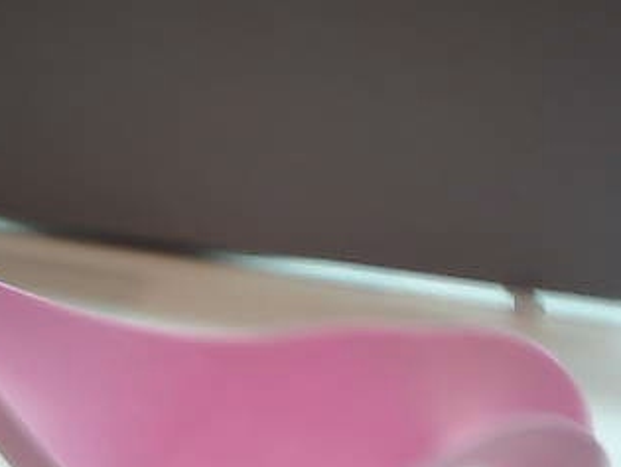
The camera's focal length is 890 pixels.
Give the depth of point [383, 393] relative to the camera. Roughly 37.1 cm.
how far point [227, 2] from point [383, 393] Best guess: 39.7 cm.
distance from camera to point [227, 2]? Point [227, 2] sits about 67.4 cm away.
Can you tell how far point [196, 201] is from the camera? About 77.5 cm from the camera.
